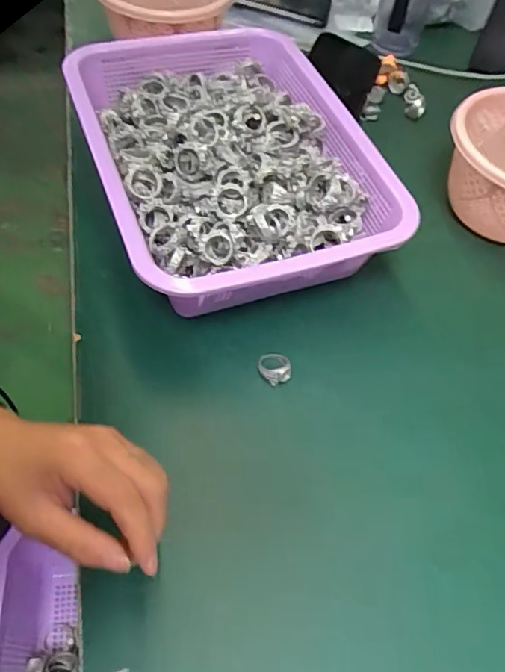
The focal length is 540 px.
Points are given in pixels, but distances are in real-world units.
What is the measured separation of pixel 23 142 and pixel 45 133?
67 millimetres

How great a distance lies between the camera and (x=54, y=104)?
1.391 m

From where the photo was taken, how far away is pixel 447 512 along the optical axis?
396mm

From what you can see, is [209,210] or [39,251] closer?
[209,210]

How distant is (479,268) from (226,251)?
0.260 m

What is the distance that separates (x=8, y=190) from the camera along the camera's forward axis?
1.444 metres

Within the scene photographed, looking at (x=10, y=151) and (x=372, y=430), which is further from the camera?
(x=10, y=151)

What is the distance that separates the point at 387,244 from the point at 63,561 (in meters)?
0.362

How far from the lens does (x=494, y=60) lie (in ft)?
2.214

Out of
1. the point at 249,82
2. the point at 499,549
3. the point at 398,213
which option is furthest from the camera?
the point at 249,82

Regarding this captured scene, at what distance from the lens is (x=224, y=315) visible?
441mm

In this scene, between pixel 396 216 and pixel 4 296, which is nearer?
pixel 396 216

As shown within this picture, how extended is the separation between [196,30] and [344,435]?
433 millimetres

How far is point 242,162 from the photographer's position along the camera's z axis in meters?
0.445

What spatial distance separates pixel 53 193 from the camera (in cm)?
141.5

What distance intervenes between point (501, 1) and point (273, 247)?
0.492 meters

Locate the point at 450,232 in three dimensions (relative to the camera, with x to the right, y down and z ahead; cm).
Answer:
(19.4, -10.2, 53.5)

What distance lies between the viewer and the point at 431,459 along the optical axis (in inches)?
16.16

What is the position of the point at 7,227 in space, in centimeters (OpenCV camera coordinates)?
(-64.1, -28.4, 142.0)

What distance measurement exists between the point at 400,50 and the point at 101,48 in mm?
385

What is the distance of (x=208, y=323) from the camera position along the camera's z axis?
0.440 metres

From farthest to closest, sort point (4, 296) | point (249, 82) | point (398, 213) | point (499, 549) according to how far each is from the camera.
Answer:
point (4, 296), point (249, 82), point (398, 213), point (499, 549)

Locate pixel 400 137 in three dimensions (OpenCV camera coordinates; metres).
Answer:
(0.169, -0.228, 0.624)
